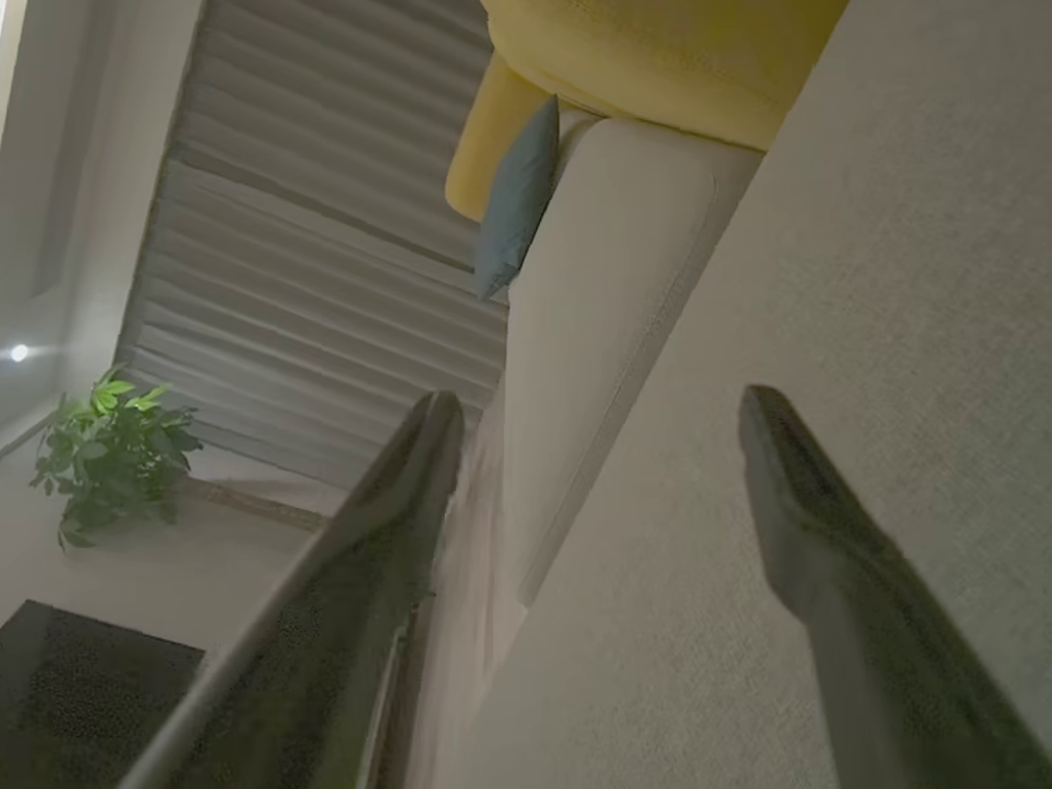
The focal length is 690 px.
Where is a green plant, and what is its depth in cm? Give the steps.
Pixel: (115, 455)
Opposite edges: (82, 548), (142, 391)
Apparent size = sqrt((142 - 82)^2 + (548 - 391)^2) = 168 px
Real size ≈ 76.4 cm
Depth = focal length * real size / apparent size = 690 * 76.4 / 168 = 313.8 cm
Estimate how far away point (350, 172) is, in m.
3.669
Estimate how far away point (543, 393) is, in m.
0.865
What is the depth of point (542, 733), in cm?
40.5
